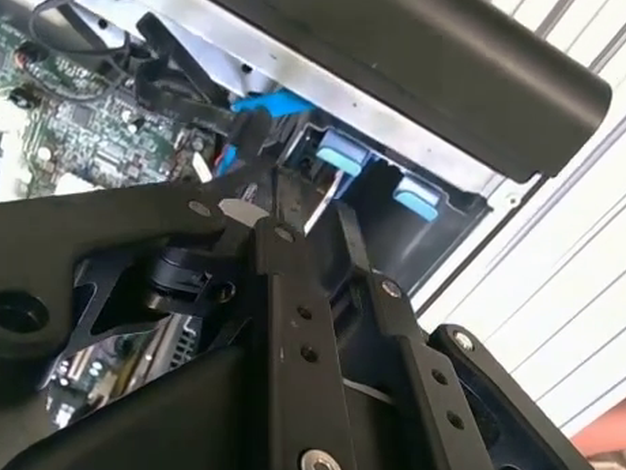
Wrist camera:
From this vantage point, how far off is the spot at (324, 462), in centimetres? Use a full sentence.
Measured from the camera, the spot at (324, 462) is 6.8 cm away.
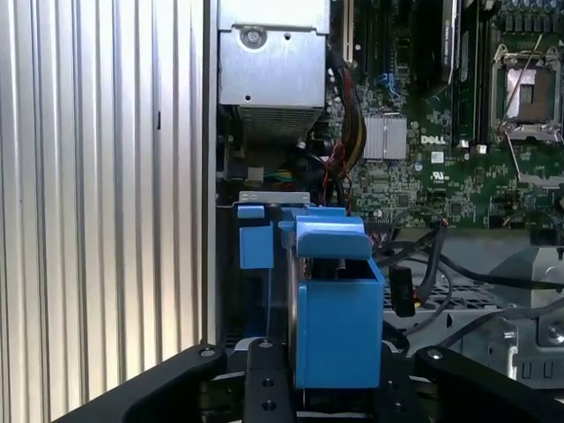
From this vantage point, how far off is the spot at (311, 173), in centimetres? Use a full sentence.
Measured from the camera, the spot at (311, 173) is 29.6 cm away.
